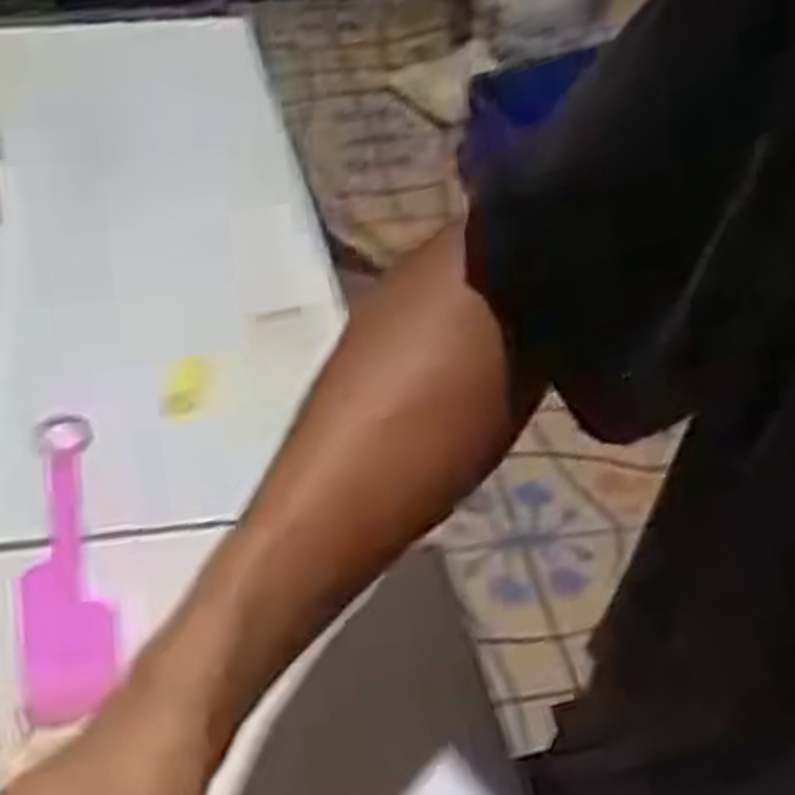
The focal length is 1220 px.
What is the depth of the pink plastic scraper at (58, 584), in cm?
59.5
